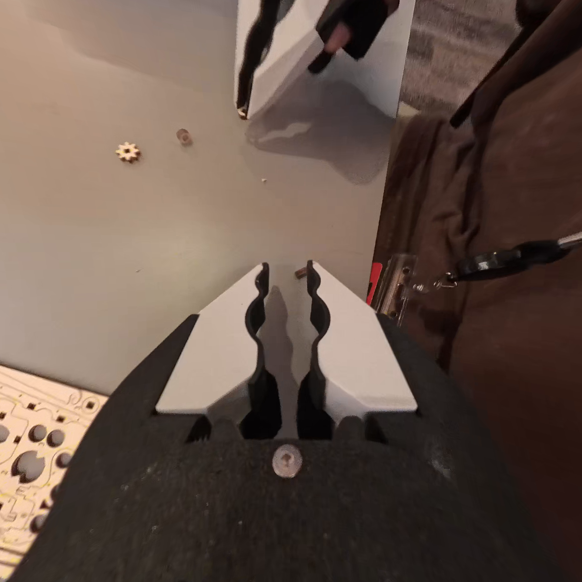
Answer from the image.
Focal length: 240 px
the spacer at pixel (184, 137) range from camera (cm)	18.5
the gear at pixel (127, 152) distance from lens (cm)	17.9
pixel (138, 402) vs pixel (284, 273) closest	pixel (138, 402)
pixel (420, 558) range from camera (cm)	3.8
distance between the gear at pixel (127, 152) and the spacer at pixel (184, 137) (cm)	4.2
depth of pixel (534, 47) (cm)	17.2
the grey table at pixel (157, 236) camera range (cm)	17.1
